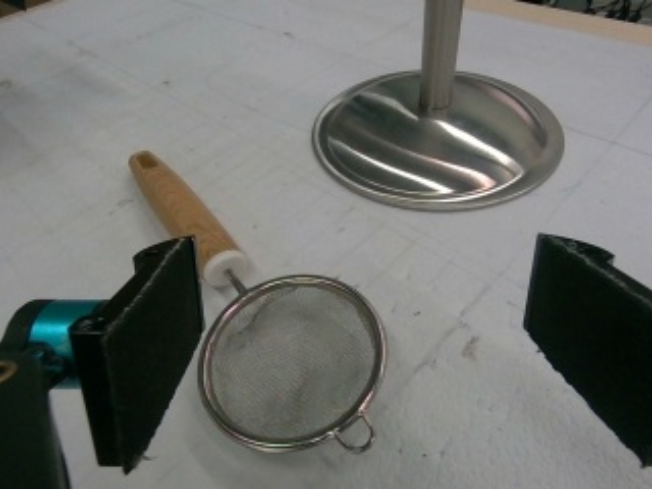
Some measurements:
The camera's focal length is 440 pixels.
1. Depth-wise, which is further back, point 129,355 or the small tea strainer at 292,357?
The small tea strainer at 292,357.
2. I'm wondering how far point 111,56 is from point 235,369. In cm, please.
~35.8 cm.
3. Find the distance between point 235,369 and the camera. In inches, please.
~6.9 in.
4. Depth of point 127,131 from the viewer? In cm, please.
~30.7 cm.
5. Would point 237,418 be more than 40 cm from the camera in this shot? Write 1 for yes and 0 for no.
0
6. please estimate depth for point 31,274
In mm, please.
~221 mm.
